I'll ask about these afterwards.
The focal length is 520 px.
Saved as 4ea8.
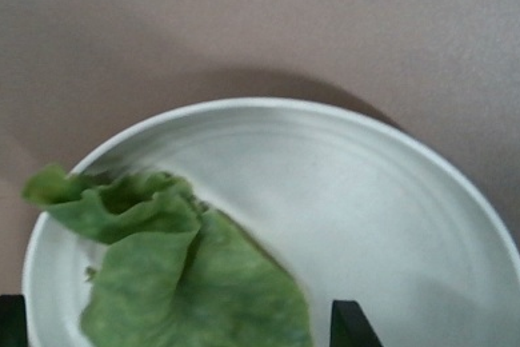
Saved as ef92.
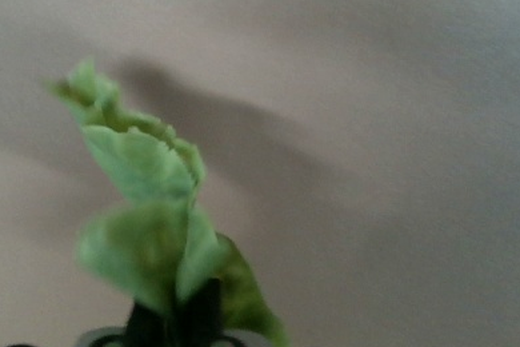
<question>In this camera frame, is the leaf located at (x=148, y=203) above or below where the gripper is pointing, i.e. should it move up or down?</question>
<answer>Up.</answer>
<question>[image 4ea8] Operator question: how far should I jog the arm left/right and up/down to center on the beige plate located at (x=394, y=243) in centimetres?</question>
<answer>8.2 cm right and 1.4 cm up.</answer>
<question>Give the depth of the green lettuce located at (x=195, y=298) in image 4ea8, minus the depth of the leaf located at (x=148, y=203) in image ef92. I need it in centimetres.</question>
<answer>7.2 cm.</answer>
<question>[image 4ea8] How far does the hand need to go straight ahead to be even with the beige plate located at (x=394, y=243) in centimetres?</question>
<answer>About 4.0 cm.</answer>
